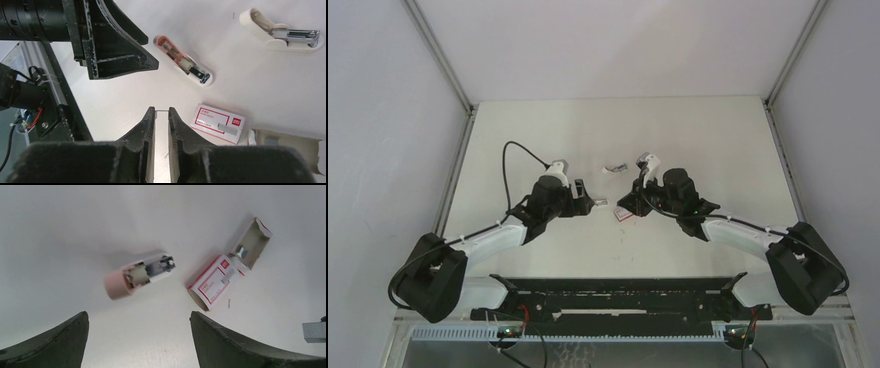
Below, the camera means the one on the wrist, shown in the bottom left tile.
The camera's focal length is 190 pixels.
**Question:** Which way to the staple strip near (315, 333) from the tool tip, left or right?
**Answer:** Right

